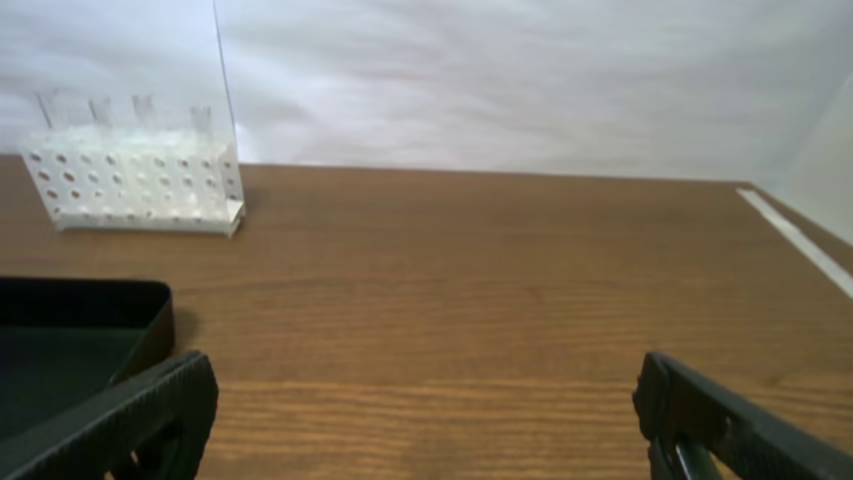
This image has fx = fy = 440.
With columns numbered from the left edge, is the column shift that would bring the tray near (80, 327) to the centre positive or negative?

positive

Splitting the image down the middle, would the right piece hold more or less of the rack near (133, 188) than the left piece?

less

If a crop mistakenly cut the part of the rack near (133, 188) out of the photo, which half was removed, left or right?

left

